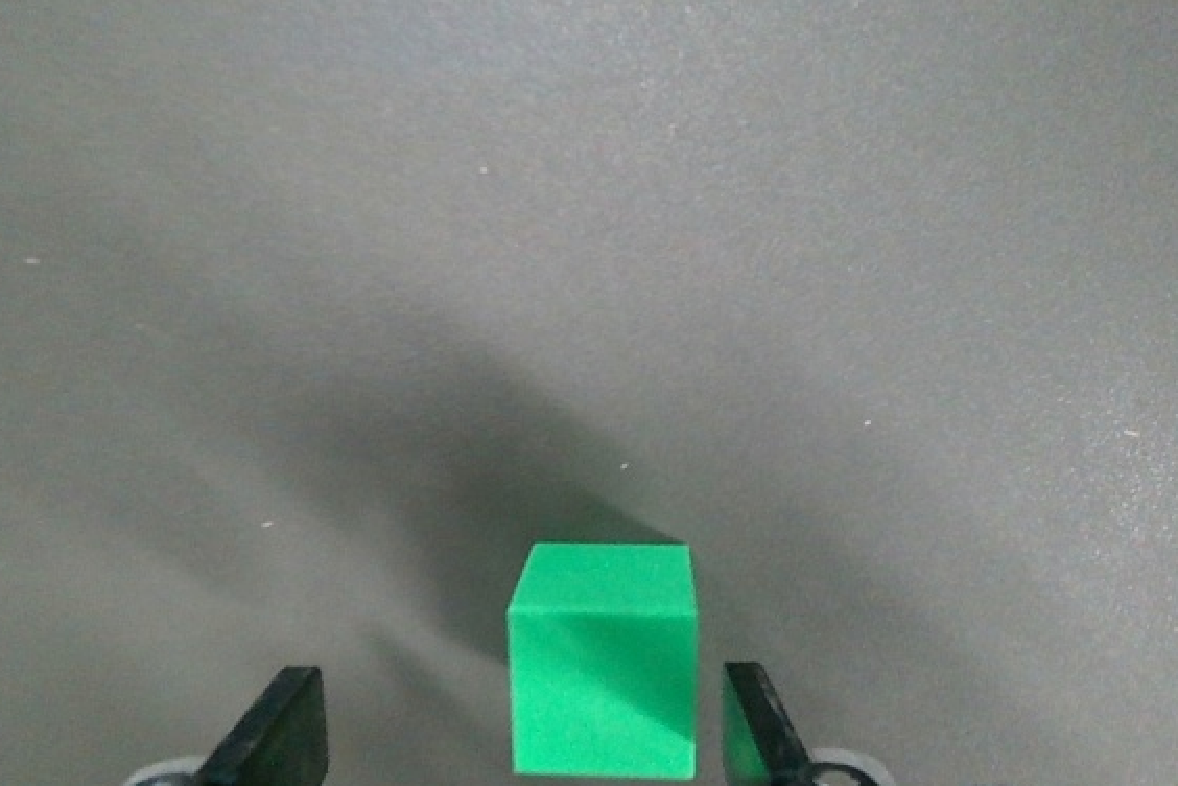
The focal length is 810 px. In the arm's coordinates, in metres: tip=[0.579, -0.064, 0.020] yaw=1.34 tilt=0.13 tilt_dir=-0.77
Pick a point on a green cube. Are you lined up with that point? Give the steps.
Green cube: at (602, 661)
Where the gripper would land: (525, 729)
Gap right in the image: about 0.016 m
Gap up in the image: about 0.021 m
Image right, in the arm's axes = (cos(yaw), sin(yaw)) = (cos(1.34), sin(1.34)) = (0.229, 0.973)
Image up, in the arm's axes = (-sin(yaw), cos(yaw)) = (-0.973, 0.229)
Move = gap right * image right + gap up * image up = 0.016 * (0.229, 0.973) + 0.021 * (-0.973, 0.229) = (-0.017, 0.020) m
Goal = tip + move = (0.579, -0.064) + (-0.017, 0.020) = (0.562, -0.044) m
Length of the move = sqrt((-0.017)^2 + 0.020^2) = 0.026 m
Lined up (within 0.02 m)? 0.026 >= 0.02, so no
